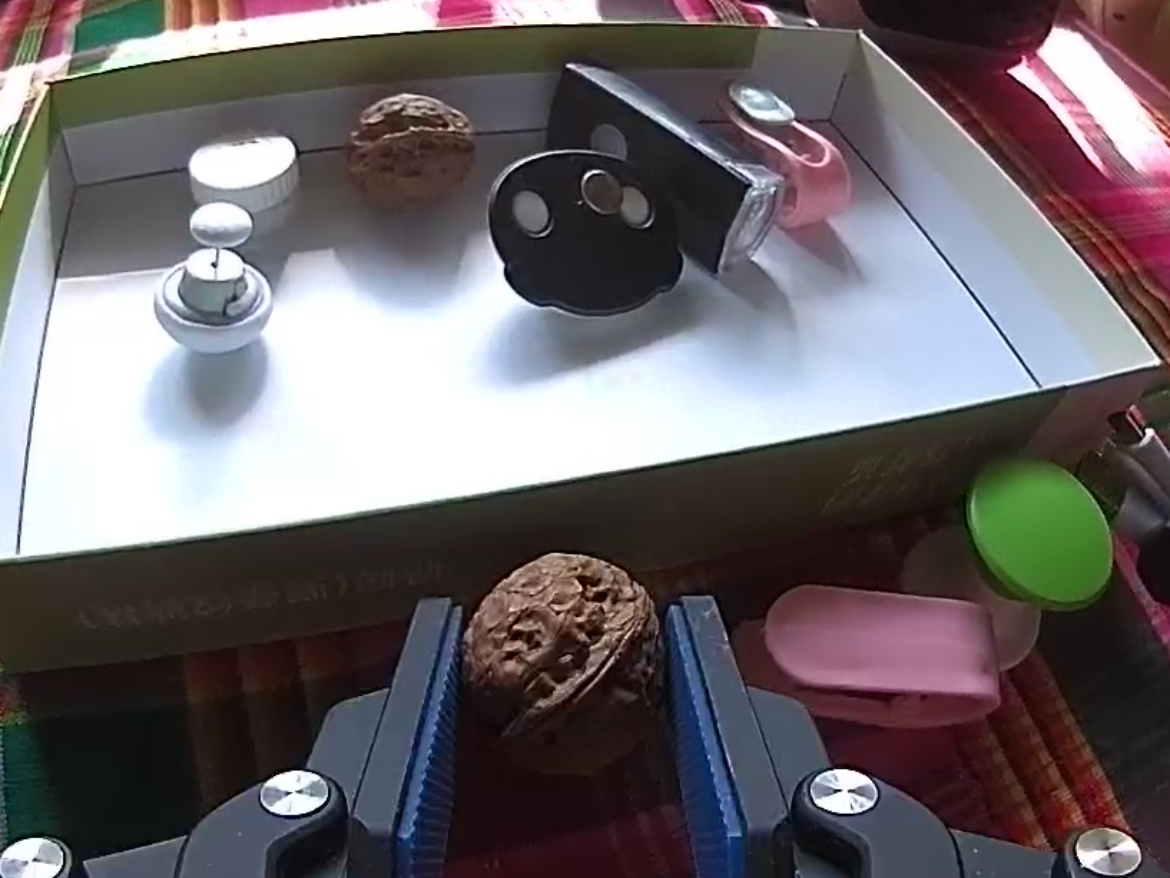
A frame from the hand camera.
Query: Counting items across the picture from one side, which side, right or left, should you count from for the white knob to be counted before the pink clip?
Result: left
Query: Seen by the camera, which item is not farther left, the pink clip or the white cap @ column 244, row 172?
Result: the pink clip
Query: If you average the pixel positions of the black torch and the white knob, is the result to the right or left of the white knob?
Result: right
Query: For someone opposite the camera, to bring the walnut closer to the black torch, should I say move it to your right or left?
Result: left
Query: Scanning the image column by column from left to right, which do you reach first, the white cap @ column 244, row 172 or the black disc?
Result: the white cap
